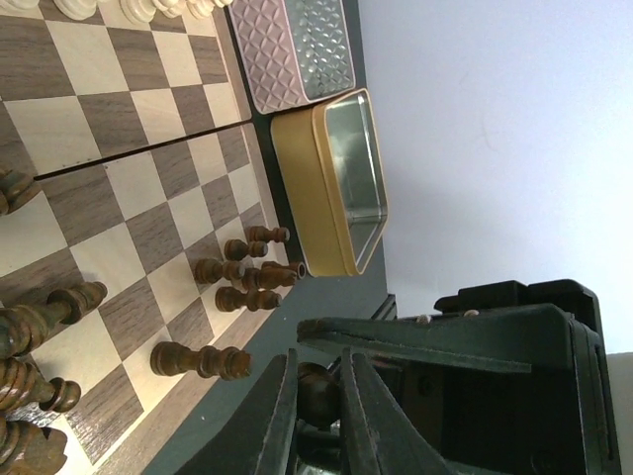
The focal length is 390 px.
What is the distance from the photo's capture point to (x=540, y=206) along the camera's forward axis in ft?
2.26

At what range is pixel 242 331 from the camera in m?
0.27

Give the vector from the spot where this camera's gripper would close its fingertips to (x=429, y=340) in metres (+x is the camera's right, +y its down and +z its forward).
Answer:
(0.029, -0.006, 0.008)

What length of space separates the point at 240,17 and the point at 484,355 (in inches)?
12.73

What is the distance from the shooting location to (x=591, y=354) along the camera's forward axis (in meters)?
0.12

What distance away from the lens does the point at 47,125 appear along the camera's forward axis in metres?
0.15

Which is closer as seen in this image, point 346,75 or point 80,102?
point 80,102

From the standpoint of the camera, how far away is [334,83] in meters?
0.48

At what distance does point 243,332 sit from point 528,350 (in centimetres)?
20.0

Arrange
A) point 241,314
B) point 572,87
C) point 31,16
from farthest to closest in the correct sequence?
point 572,87
point 241,314
point 31,16

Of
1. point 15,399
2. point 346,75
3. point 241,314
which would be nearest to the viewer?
point 15,399

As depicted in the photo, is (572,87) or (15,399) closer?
(15,399)

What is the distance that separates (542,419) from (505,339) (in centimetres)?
3.1

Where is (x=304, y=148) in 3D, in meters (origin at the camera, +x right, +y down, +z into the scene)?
(-0.013, -0.086, 0.366)

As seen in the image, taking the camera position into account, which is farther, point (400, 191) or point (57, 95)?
point (400, 191)

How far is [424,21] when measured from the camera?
71.1 cm

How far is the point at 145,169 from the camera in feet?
0.65

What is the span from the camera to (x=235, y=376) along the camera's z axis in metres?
0.18

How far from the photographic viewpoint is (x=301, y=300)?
1.352 feet

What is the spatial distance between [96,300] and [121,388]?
0.05 m

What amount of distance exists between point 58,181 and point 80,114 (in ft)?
0.11

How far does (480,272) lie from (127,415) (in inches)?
27.08

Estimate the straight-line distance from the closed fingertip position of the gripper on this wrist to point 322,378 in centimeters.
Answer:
0.5

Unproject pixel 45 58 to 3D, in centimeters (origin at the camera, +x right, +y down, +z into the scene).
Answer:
(-11.1, -7.3, 15.5)

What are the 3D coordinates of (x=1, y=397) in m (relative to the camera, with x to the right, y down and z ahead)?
(-0.100, 0.050, 0.122)

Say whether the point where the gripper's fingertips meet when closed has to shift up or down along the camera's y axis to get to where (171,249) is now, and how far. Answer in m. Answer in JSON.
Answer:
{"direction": "up", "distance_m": 0.028}

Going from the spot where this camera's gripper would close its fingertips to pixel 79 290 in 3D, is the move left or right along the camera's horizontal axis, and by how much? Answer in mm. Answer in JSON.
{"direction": "left", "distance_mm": 95}
